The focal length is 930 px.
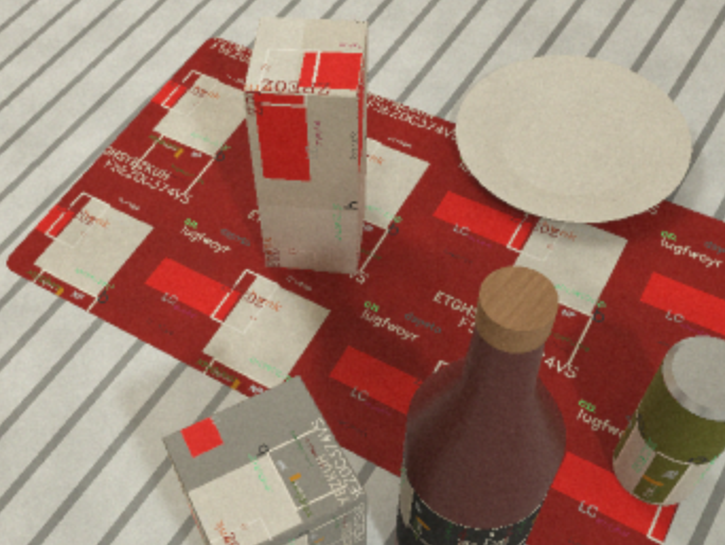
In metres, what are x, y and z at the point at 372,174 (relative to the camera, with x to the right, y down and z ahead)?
(0.007, -0.083, 0.802)

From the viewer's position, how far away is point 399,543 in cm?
57.5

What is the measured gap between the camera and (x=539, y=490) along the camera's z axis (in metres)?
0.453

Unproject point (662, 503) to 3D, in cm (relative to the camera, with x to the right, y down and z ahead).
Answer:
(19.2, 15.0, 63.2)

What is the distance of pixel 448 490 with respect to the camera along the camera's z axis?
448 mm

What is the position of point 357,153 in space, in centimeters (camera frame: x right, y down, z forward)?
(-0.4, -7.9, 62.6)

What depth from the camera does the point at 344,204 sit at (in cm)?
67.2

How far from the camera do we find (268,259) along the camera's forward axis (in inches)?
29.05

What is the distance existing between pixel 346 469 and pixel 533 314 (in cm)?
12.4

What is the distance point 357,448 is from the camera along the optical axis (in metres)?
0.659

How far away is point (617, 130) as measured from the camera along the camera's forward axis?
0.825 metres

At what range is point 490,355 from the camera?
0.385 meters

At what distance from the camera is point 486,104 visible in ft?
2.722
